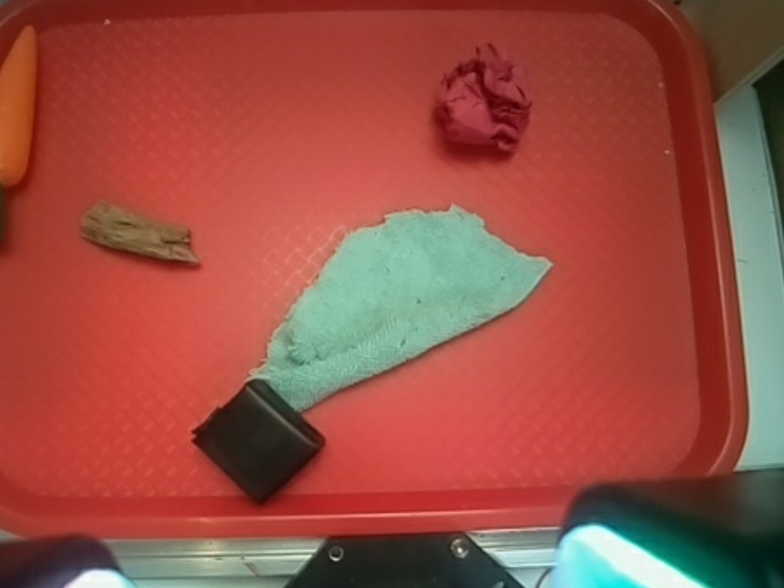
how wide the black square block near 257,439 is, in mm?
I'd estimate 47 millimeters.
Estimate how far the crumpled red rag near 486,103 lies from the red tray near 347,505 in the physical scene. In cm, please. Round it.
Looks like 21 centimeters.
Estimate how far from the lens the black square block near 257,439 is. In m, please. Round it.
It's about 0.27 meters away.
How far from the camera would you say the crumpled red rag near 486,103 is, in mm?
Its depth is about 286 millimeters.
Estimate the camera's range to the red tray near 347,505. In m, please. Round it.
0.28 meters from the camera.
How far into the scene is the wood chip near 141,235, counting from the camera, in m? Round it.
Around 0.29 meters.
